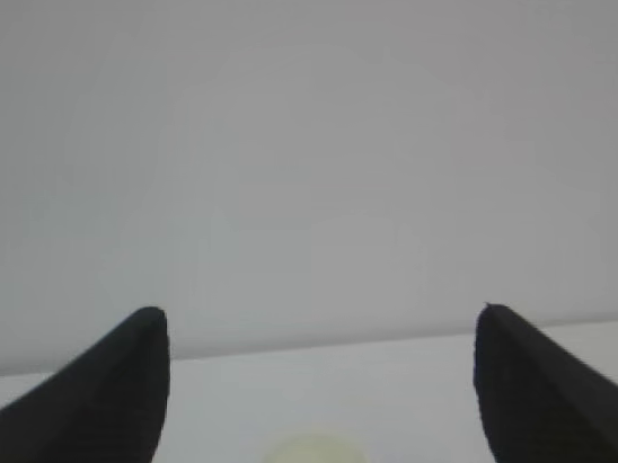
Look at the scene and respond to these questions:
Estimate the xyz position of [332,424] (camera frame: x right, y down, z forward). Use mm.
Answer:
(20, 168, 496)

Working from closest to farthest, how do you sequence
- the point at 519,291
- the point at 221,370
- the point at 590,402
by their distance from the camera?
the point at 590,402 → the point at 221,370 → the point at 519,291

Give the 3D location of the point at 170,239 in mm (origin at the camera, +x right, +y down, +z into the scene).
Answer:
(-136, 8, 547)

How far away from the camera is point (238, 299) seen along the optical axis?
0.596 m

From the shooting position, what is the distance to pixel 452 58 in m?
0.543

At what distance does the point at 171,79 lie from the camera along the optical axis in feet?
1.595

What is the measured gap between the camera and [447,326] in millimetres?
680

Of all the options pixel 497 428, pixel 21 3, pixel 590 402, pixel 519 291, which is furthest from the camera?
pixel 519 291

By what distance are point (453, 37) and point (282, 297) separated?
321 millimetres

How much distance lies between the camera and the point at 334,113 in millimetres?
536

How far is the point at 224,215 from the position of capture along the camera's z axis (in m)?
0.551

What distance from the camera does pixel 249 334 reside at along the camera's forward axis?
2.022 feet

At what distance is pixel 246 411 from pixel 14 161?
297mm

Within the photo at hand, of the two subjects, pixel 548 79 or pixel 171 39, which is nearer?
pixel 171 39

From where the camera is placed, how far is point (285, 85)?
0.513 meters

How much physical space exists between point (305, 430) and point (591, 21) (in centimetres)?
49.1

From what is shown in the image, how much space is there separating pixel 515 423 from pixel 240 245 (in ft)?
1.595

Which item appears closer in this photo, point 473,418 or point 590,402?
point 590,402

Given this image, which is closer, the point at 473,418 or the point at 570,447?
the point at 570,447

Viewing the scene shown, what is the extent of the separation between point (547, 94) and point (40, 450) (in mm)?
612

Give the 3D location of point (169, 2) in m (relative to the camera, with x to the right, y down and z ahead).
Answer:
(-0.118, -0.194, 0.463)

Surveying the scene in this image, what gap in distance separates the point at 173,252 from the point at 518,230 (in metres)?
0.387

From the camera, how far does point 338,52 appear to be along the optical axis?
51.3cm
